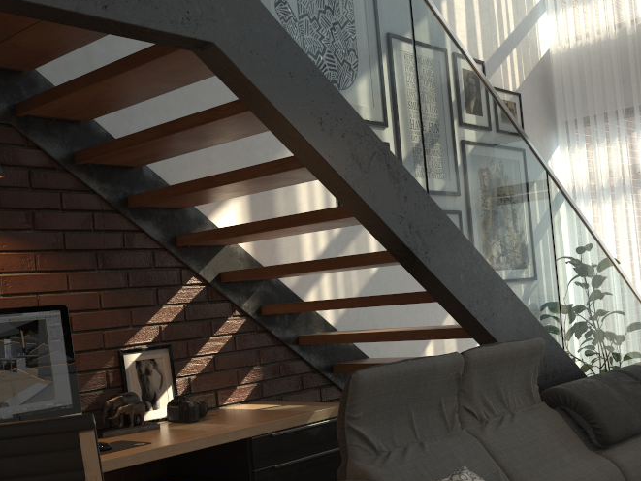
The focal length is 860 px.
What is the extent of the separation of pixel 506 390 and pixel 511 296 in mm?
498

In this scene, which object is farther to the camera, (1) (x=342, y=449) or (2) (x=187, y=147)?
(2) (x=187, y=147)

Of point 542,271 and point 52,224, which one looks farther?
point 542,271

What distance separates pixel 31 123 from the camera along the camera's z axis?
3.43 meters

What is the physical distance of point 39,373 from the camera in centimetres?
315

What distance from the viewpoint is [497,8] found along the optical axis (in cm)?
648

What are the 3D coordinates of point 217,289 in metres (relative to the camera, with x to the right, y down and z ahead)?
(-0.49, 0.23, 4.07)

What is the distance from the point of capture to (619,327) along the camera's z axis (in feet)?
15.4

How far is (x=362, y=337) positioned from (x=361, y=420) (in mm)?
1446

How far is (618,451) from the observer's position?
3.54 m

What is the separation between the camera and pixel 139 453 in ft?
9.59

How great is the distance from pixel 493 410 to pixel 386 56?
1.42m

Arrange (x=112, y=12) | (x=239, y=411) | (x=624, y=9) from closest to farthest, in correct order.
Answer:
(x=112, y=12)
(x=239, y=411)
(x=624, y=9)

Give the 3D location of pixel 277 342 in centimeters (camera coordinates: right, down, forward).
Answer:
(-22, 52, 435)

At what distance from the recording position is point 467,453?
299 cm

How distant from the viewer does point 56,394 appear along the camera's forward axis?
10.4 ft

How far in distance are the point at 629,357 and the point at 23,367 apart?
3.24m

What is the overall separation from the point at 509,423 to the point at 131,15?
6.75ft

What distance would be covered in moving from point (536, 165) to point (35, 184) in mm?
2297

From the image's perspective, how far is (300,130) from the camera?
2.83m

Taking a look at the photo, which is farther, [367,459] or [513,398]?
[513,398]

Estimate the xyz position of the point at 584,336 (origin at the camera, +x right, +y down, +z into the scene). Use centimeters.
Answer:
(133, 49, 435)

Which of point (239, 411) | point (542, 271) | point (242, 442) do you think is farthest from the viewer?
point (542, 271)
